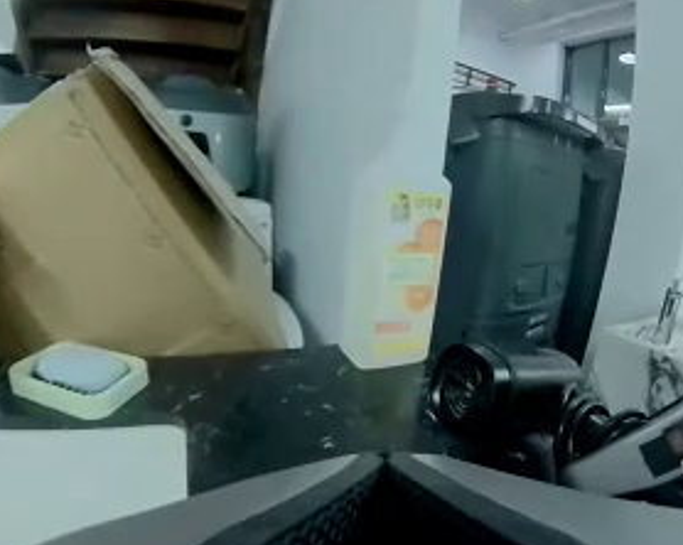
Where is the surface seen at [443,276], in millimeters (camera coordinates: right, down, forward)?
(265, 10, 942)

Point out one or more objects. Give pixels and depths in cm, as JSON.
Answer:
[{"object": "dryer", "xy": [492, 379], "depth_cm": 21.9}]

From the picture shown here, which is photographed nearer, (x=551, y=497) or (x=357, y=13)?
(x=551, y=497)

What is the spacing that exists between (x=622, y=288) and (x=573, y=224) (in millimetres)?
272

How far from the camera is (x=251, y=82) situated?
7.174 ft

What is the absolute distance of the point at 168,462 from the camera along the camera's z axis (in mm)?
246

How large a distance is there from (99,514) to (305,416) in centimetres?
17.5

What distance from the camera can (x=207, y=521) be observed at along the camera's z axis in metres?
0.070

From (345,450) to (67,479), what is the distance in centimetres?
20.5

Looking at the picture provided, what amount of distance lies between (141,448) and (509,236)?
87.9 centimetres

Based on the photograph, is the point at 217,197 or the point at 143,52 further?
the point at 143,52

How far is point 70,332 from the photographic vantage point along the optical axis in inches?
13.90

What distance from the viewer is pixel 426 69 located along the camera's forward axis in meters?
0.648

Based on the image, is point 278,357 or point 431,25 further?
point 431,25

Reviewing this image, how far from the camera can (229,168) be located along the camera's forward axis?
1337 millimetres

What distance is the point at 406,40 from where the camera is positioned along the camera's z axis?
0.658 metres

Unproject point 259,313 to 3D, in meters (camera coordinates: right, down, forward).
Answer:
(-0.102, 0.050, 0.456)

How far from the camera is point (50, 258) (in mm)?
320
